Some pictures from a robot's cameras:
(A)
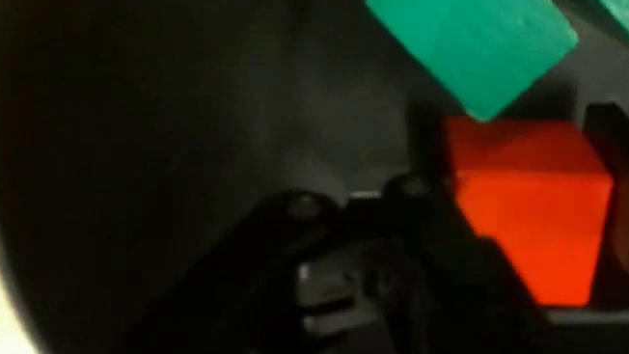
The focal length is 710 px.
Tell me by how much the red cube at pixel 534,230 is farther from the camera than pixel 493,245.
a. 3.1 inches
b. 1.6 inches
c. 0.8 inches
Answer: b. 1.6 inches
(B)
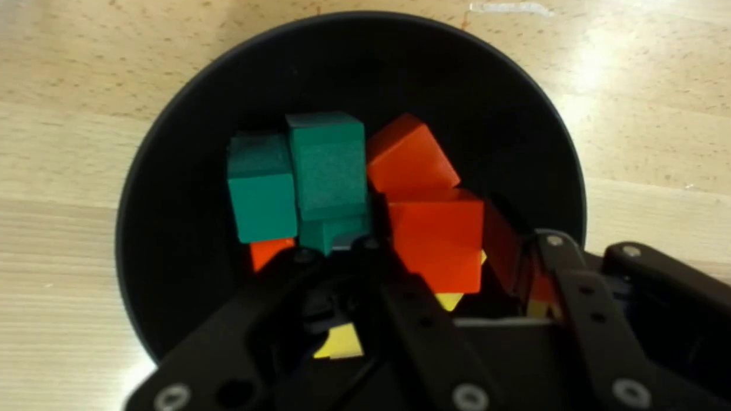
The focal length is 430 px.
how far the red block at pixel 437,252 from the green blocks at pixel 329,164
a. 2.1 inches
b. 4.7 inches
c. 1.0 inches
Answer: a. 2.1 inches
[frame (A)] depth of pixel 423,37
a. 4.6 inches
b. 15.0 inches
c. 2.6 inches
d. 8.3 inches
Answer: a. 4.6 inches
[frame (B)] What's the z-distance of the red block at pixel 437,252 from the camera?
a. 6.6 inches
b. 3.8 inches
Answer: a. 6.6 inches
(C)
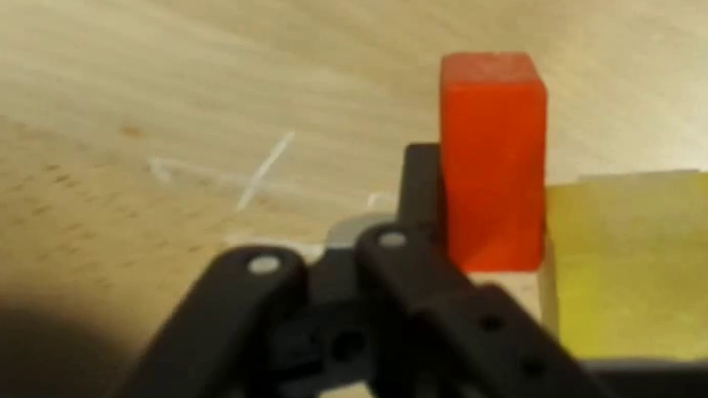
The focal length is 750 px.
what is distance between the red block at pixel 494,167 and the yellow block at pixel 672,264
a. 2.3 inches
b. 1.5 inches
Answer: b. 1.5 inches
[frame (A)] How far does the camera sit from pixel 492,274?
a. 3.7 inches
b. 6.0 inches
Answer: a. 3.7 inches
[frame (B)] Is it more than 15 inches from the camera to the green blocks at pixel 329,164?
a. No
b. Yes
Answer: a. No
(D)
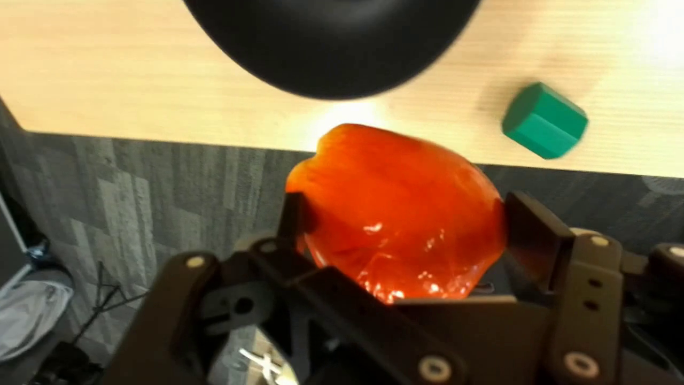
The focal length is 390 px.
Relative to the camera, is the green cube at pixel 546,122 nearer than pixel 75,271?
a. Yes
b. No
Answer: a. Yes
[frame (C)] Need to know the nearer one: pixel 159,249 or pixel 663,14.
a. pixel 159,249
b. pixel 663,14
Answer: b. pixel 663,14
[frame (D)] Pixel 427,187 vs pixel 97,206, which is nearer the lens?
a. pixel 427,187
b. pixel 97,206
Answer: a. pixel 427,187
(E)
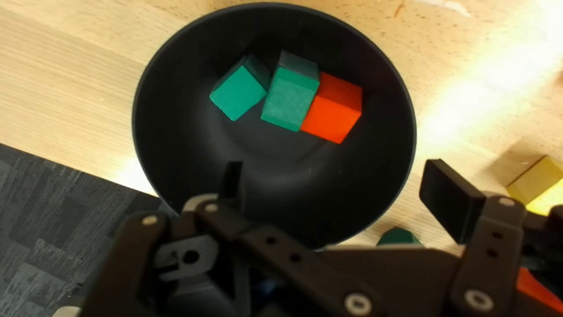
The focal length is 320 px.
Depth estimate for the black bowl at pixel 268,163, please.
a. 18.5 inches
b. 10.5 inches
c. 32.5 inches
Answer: b. 10.5 inches
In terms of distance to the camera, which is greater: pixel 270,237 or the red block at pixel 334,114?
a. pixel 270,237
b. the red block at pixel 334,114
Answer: b. the red block at pixel 334,114
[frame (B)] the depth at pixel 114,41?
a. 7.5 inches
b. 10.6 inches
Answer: a. 7.5 inches
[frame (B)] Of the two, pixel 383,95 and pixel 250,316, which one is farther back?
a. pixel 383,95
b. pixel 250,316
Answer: a. pixel 383,95
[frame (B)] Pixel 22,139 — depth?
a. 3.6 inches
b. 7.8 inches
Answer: b. 7.8 inches
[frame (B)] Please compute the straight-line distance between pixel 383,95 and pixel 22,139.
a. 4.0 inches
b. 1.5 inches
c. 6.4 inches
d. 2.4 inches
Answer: c. 6.4 inches
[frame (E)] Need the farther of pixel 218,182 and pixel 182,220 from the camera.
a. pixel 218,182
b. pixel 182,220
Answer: a. pixel 218,182
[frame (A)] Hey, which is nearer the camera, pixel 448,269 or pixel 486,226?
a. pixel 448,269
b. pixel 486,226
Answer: a. pixel 448,269
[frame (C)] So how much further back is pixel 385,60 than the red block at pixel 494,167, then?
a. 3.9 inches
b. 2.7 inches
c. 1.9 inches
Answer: b. 2.7 inches
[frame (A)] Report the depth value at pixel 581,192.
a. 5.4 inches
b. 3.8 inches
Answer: a. 5.4 inches
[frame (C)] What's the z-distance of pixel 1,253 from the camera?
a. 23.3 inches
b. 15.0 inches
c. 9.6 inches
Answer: c. 9.6 inches
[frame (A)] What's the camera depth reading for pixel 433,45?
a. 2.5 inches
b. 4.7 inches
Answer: b. 4.7 inches
